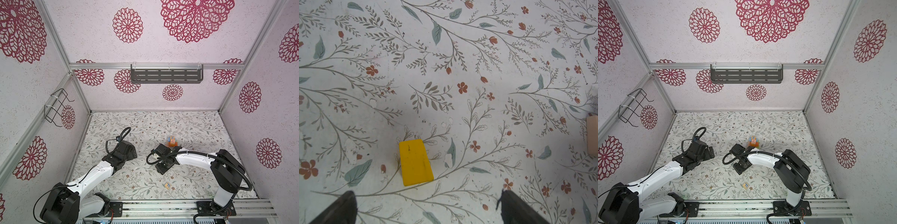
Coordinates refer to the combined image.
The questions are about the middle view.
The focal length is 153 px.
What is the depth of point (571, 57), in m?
0.29
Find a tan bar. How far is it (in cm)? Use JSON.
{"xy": [596, 137], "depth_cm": 23.6}
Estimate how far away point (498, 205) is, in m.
0.19
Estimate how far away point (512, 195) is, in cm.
8.1
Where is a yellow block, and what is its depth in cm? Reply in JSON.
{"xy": [416, 162], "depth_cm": 16.2}
